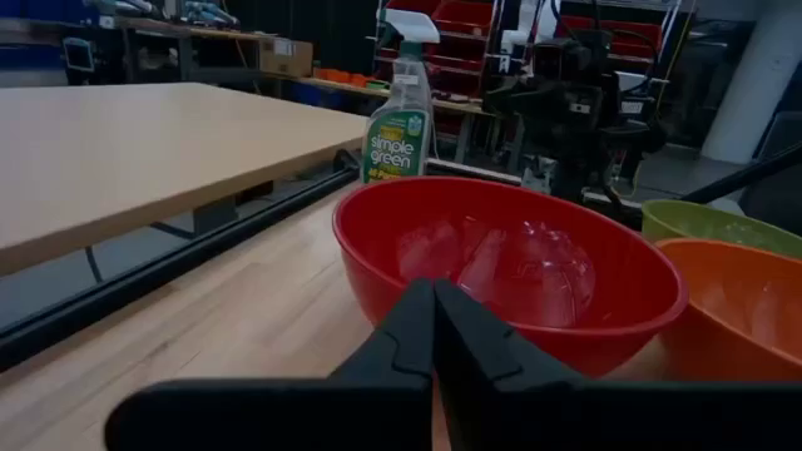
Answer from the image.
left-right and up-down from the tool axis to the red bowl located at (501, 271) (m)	right: 0.084, down: 0.119
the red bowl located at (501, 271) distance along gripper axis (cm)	26.5
